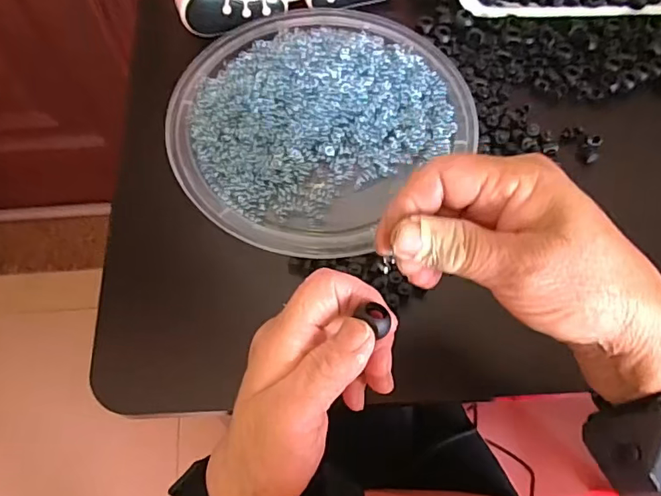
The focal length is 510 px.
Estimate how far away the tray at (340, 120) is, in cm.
40.1
